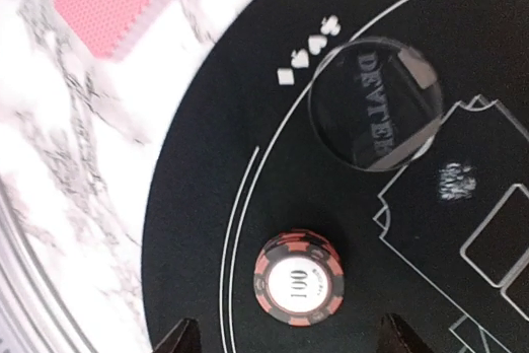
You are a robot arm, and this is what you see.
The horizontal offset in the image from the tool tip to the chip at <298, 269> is 0.4 cm right.
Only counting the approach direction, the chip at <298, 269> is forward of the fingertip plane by 4.7 cm.
